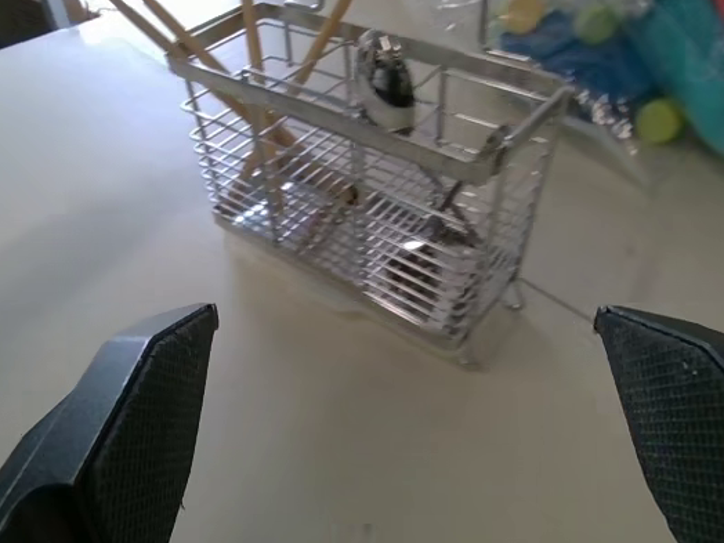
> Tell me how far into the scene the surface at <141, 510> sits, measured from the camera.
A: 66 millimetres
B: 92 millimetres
A
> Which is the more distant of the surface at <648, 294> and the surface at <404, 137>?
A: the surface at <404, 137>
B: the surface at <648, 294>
B
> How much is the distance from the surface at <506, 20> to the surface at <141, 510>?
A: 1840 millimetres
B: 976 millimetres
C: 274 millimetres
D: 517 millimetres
D
